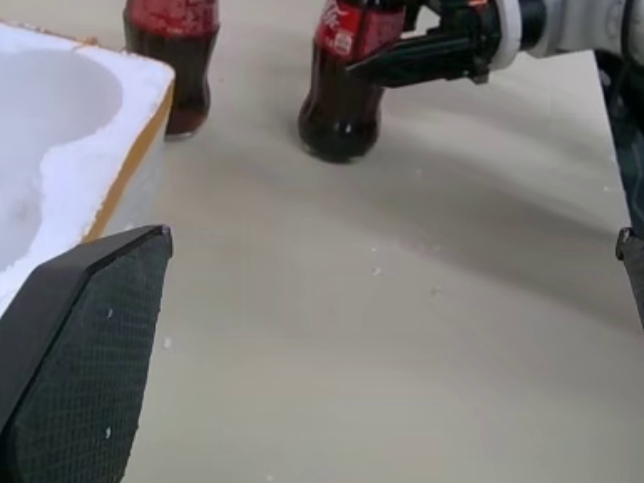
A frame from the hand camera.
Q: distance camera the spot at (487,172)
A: That's 0.464 meters.
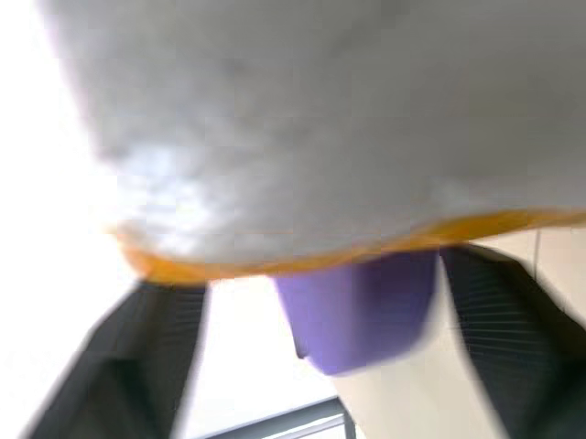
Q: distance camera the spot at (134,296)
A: That's 0.069 meters.
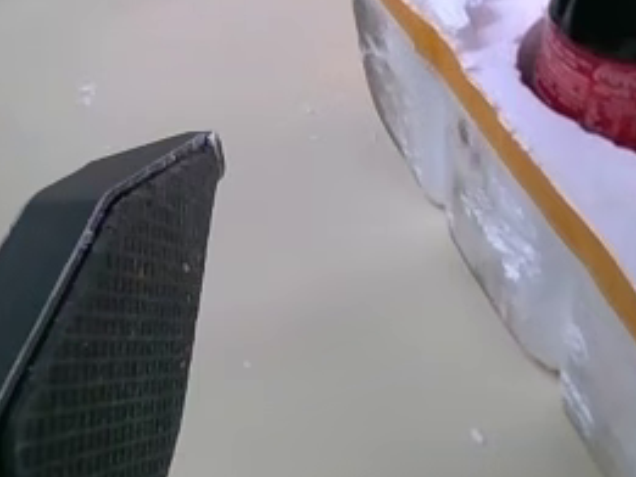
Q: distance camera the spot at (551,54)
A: That's 0.267 meters.
